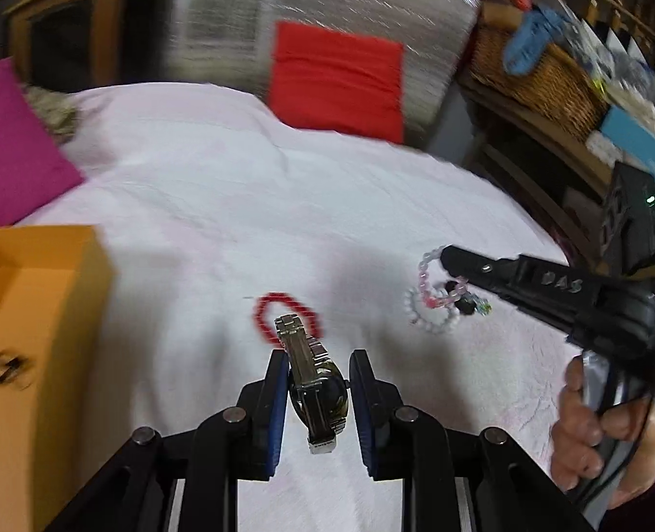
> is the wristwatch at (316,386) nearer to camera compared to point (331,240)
Yes.
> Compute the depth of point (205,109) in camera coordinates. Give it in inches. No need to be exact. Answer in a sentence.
Point (205,109) is at a depth of 19 in.
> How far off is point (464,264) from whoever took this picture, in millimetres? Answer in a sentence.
Looking through the camera, point (464,264) is about 191 mm away.
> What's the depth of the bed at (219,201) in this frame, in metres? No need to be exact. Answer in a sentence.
The camera sees the bed at (219,201) at a depth of 0.36 m.
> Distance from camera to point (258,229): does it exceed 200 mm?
Yes.
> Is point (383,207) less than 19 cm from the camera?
No.
